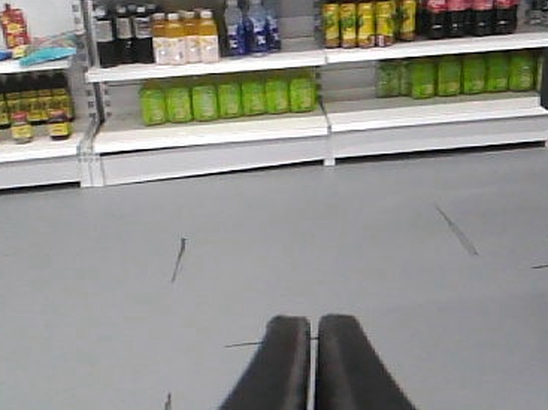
between the spot at pixel 478,361 and the spot at pixel 454,157 which is further from camera
the spot at pixel 454,157
which is deeper the spot at pixel 324,285 or the spot at pixel 214,166
the spot at pixel 214,166
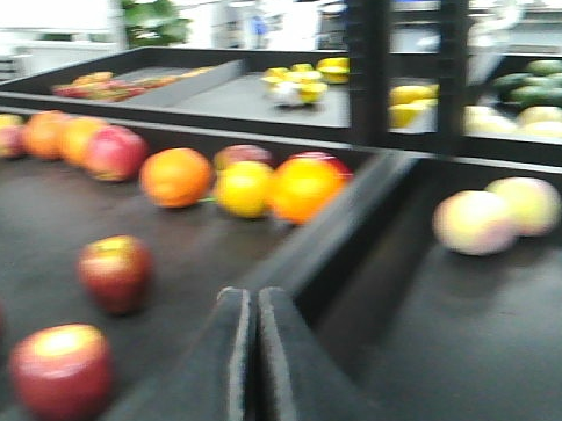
between the spot at pixel 160,222 and the spot at pixel 124,98 which is further from camera
the spot at pixel 124,98
which is deeper the spot at pixel 105,230 or the spot at pixel 544,56
the spot at pixel 544,56
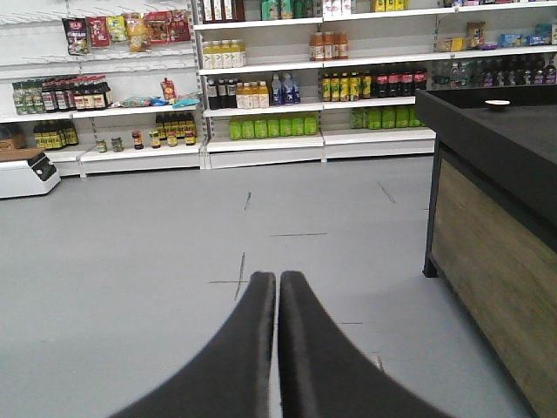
between the spot at pixel 192,81 and the spot at pixel 438,296 which is further from camera
the spot at pixel 192,81
which is deeper the spot at pixel 177,211 or the spot at pixel 209,38
the spot at pixel 209,38
